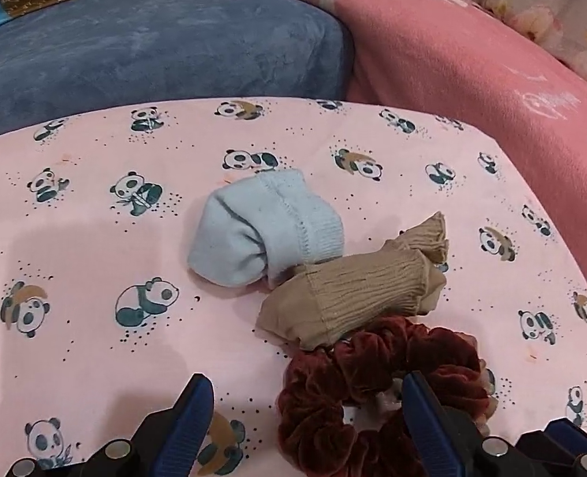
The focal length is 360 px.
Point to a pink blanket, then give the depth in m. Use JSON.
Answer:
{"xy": [561, 126], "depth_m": 0.315}

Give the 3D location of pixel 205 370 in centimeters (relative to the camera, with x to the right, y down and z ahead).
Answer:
(-3.8, 5.5, 14.1)

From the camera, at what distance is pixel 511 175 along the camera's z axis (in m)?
0.29

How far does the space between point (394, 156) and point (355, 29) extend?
348 millimetres

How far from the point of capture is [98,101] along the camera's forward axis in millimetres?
320

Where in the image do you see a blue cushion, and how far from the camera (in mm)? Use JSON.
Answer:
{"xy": [128, 57], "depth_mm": 335}

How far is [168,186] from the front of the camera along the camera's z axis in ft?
0.65

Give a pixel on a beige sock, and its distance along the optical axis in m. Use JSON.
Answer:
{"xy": [352, 294], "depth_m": 0.137}

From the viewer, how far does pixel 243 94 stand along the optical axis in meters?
0.47

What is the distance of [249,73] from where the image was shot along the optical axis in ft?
1.48

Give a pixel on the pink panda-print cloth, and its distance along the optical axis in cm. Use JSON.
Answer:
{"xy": [12, 230], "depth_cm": 16.5}

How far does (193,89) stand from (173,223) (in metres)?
0.29

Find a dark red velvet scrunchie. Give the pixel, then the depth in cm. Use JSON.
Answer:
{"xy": [359, 396], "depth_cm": 12.4}

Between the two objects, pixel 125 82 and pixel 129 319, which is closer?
pixel 129 319

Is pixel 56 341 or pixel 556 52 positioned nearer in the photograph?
pixel 56 341

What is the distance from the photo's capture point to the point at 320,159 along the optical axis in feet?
0.78

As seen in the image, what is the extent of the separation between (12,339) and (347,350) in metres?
0.16

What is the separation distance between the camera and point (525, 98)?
1.097 feet

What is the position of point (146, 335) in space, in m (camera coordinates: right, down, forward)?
(-0.066, 0.042, 0.146)

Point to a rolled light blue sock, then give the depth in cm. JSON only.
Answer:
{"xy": [266, 237], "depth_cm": 14.4}

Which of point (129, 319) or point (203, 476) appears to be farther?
point (129, 319)

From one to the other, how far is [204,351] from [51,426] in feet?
0.27

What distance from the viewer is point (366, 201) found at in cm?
21.9
